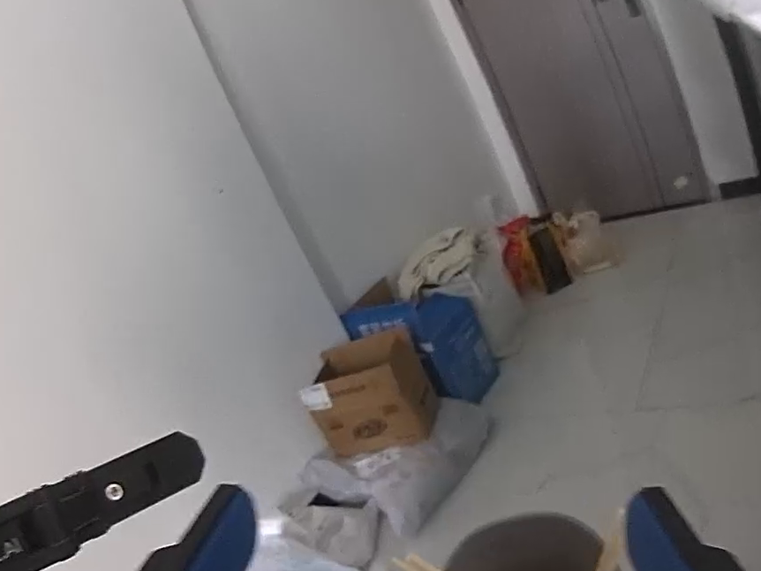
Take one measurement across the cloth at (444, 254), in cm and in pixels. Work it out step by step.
Real size ~ 27.0 cm
Edges: (397, 282), (474, 238)
Apparent size = sqrt((474 - 397)**2 + (282 - 238)**2) = 89 px
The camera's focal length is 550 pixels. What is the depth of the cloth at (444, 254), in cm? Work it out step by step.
Distance from the camera = focal length * real size / apparent size = 550 * 27.0 / 89 = 166.9 cm
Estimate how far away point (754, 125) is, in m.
0.73
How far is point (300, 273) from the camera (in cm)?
139.0
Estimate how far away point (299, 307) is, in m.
1.38
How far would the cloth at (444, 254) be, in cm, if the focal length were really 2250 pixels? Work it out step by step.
Distance from the camera = focal length * real size / apparent size = 2250 * 27.0 / 89 = 682.6 cm
